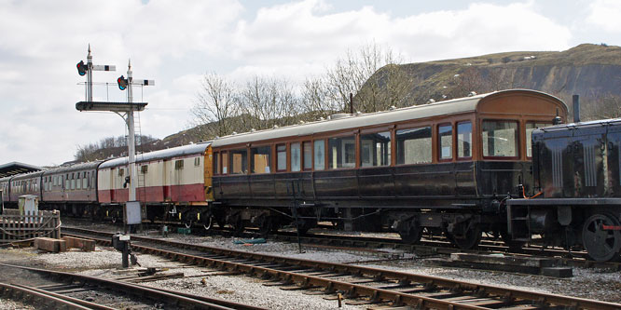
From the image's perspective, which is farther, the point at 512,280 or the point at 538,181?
the point at 538,181

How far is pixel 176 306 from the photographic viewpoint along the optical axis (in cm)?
942

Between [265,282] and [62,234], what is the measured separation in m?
17.5

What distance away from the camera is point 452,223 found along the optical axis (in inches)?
575

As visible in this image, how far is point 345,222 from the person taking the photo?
17844mm

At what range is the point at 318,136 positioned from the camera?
18.2 m

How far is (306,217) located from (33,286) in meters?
8.59

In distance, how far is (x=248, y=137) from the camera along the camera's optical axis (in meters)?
21.4

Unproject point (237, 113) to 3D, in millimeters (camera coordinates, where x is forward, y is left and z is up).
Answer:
(54688, 6189, 3548)

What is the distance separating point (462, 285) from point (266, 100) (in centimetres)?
4691

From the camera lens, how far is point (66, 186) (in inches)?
1593

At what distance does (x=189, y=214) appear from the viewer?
84.1ft

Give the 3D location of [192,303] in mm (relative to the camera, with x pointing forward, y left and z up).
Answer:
(9125, 1664, -2105)

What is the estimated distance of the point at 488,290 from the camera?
920cm

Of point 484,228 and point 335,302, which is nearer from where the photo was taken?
point 335,302

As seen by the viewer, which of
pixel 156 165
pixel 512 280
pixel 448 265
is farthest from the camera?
pixel 156 165

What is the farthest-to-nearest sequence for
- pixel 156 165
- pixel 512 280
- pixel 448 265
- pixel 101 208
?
pixel 101 208 → pixel 156 165 → pixel 448 265 → pixel 512 280

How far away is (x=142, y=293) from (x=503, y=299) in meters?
5.52

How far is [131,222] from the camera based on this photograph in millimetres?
16562

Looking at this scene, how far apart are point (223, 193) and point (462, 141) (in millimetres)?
10821

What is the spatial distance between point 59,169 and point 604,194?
36658mm

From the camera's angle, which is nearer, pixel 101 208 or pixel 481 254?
pixel 481 254

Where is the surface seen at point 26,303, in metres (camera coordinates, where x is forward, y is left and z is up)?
(10.26, 4.50, -2.37)
